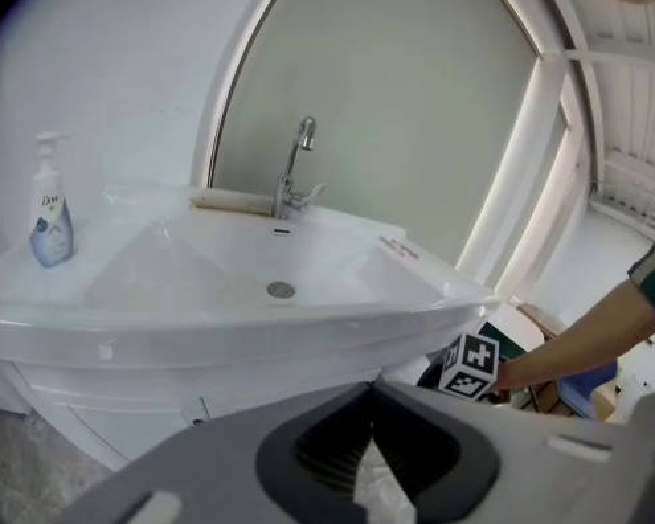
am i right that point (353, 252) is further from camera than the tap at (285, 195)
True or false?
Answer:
true
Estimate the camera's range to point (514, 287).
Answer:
166.1 cm
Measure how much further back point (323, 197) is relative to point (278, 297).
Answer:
31.4 cm
